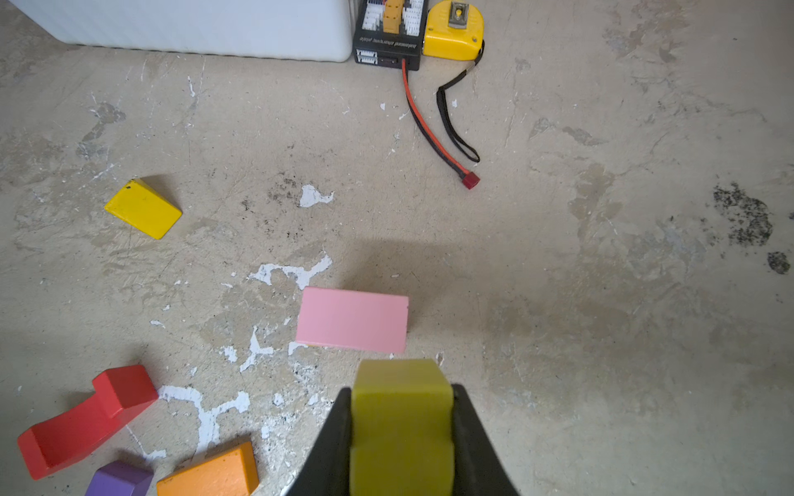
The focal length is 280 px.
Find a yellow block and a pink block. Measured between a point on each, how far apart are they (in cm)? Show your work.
Yellow block: at (136, 203), depth ≈ 22.9 cm
Pink block: at (343, 319), depth ≈ 15.1 cm
Offset across the image ≈ 19.7 cm
Depth offset = 22.9 - 15.1 = 7.8 cm
Straight-line distance = √(offset across the image² + depth offset²) = √(19.7² + 7.8²) = 21.2 cm
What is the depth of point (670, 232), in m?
0.246
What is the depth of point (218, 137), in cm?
26.9
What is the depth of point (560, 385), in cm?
21.4
